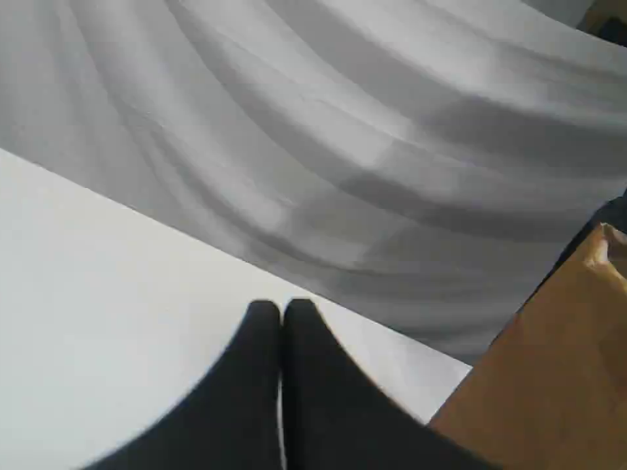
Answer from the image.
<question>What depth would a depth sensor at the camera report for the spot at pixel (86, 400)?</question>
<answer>The spot at pixel (86, 400) sits about 0.41 m away.</answer>
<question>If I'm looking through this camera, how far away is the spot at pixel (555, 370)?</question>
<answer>0.32 m, roughly.</answer>
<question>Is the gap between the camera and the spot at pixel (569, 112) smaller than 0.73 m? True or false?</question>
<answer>false</answer>
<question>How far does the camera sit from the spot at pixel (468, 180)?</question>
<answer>I'd say 1.34 m.</answer>
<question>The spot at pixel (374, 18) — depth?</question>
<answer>It's 1.21 m away.</answer>
